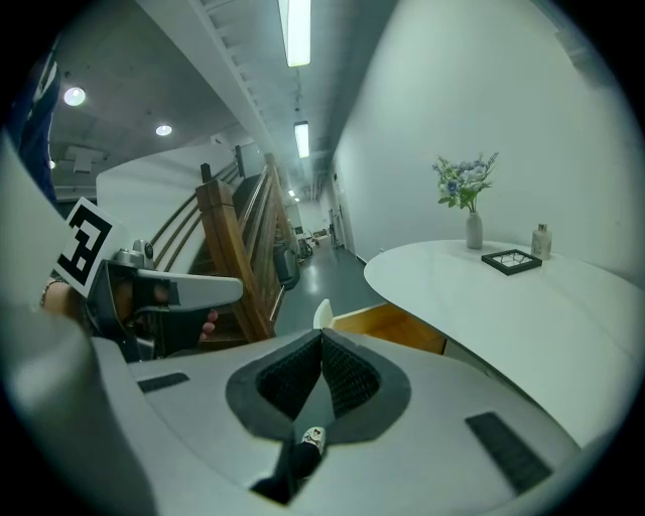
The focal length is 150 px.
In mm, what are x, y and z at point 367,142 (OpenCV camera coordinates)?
(453, -1141, 1302)

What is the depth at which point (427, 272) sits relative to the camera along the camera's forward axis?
36.1 centimetres

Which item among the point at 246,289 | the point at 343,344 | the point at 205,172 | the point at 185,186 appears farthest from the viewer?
the point at 205,172

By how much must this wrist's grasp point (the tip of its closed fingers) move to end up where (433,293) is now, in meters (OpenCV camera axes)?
(0.239, 0.027, 0.166)

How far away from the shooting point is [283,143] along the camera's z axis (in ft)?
8.091

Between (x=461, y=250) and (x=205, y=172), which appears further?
(x=205, y=172)

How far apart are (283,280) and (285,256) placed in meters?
0.352

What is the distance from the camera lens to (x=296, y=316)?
1.505 m

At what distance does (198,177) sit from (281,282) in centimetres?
256.8

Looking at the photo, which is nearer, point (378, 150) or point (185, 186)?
point (378, 150)

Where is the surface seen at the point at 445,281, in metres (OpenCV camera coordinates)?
(0.287, 0.060, 0.296)

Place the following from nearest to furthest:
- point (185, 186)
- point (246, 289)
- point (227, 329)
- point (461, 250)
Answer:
1. point (461, 250)
2. point (246, 289)
3. point (227, 329)
4. point (185, 186)

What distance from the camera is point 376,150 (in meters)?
1.187

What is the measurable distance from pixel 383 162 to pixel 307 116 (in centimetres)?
167.8

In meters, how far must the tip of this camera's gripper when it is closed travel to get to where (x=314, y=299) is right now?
1.746

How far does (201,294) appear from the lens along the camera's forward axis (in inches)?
4.43

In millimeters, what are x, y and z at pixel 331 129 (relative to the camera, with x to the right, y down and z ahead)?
(158, -2314, 2328)

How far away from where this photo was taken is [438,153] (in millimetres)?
582

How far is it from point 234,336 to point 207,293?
1.386 metres

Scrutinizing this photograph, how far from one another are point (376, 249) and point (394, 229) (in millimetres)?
583

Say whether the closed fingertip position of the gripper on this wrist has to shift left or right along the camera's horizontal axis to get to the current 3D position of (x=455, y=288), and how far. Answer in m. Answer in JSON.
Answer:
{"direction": "right", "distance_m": 0.289}

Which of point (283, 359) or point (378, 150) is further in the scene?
point (378, 150)

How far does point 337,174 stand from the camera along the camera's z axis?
2929 millimetres

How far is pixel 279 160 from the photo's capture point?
2907 millimetres

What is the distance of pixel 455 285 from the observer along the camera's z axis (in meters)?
0.270

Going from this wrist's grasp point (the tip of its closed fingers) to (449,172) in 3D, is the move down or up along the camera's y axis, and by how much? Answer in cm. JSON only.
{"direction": "up", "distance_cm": 31.2}

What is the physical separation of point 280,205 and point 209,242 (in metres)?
1.993
